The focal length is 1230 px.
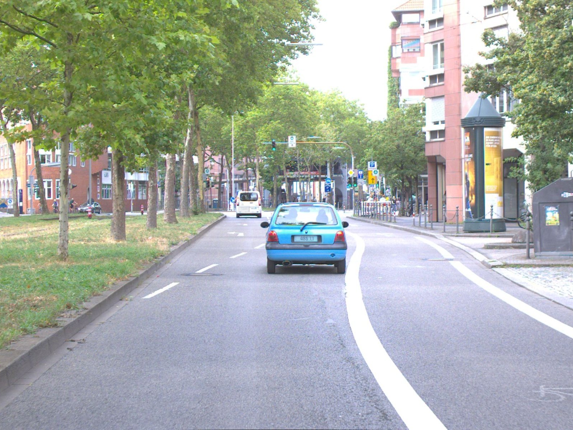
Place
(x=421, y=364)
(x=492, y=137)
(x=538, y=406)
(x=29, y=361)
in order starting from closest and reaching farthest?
(x=538, y=406) < (x=29, y=361) < (x=421, y=364) < (x=492, y=137)

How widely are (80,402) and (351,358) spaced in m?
3.26

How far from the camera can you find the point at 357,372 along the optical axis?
10684mm

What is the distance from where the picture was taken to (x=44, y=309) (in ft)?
45.1

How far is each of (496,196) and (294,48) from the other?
49.3 feet

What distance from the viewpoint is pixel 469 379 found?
1016 centimetres

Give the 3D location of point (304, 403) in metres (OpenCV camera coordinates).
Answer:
(0.13, 1.38, 9.05)

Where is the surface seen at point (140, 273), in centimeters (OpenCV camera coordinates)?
(-246, 97, 2065)

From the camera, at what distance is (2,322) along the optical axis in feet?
41.1

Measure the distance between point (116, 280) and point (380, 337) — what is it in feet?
20.2

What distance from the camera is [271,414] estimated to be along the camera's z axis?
8.55 meters

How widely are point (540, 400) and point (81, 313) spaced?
6.45m

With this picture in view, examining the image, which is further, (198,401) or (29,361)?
(29,361)

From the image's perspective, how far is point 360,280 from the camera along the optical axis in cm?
2198

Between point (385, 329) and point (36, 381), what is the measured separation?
533 centimetres

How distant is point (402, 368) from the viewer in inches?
428

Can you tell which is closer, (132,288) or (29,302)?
(29,302)

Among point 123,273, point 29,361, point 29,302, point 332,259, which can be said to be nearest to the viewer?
point 29,361

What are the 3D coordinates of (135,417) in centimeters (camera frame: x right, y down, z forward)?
(-104, 138, 845)

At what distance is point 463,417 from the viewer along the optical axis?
860 cm

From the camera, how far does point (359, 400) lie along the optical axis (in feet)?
30.1

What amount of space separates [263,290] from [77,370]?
948 centimetres

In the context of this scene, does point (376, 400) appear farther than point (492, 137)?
No
